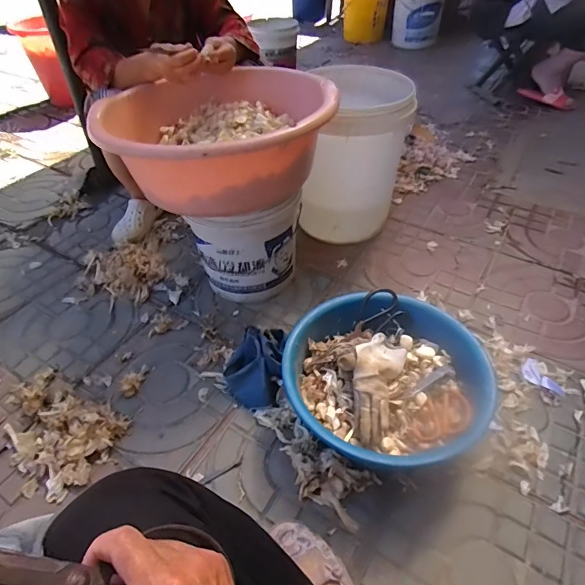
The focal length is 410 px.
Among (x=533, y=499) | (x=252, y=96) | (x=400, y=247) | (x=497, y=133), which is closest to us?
(x=533, y=499)

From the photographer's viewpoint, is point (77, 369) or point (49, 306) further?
point (49, 306)

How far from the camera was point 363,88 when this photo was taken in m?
1.064

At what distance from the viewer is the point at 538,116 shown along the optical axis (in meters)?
1.617

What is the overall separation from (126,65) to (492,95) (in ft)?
5.120

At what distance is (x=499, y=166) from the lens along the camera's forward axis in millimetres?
1414

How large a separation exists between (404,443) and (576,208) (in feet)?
3.273

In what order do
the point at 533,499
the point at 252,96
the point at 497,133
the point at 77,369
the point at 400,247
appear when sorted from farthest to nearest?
the point at 497,133 > the point at 400,247 > the point at 252,96 > the point at 77,369 > the point at 533,499

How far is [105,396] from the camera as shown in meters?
0.816

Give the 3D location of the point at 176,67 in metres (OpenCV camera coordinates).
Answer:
(-0.242, -0.469, 0.848)

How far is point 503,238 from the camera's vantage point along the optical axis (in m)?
1.114

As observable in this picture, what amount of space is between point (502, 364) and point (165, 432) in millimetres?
673

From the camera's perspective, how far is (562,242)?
3.575 feet

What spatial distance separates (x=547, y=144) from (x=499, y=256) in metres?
0.726

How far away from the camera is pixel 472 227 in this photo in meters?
1.152

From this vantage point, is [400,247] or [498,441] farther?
[400,247]

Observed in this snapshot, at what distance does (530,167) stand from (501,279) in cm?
64.5

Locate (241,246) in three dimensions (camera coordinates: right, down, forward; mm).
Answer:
(-108, -97, 860)

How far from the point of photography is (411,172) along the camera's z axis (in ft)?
4.368

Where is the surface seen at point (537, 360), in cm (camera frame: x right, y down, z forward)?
(49.1, 13.6, 81.7)

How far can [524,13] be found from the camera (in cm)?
147.7

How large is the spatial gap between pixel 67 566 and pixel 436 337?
0.681 m

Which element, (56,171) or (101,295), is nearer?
(101,295)
